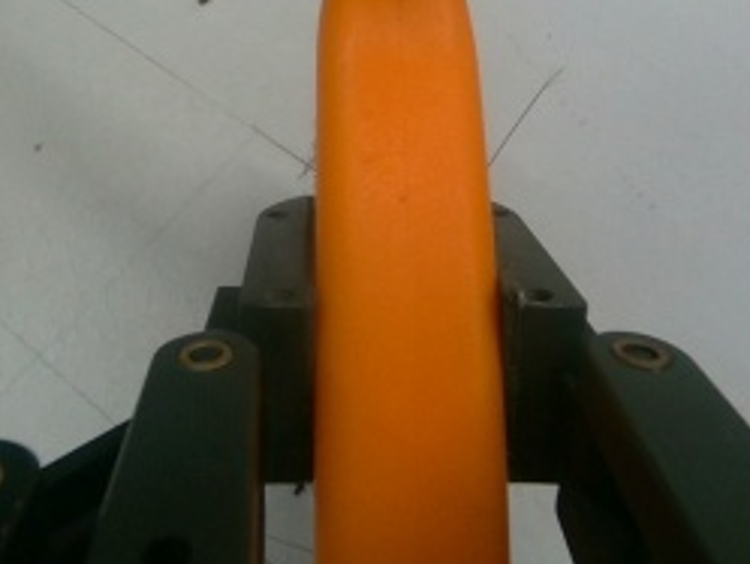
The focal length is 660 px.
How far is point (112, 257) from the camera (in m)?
0.190
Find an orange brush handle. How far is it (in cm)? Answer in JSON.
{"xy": [411, 441], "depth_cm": 7.6}
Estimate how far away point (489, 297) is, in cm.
8.2
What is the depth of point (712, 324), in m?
0.189
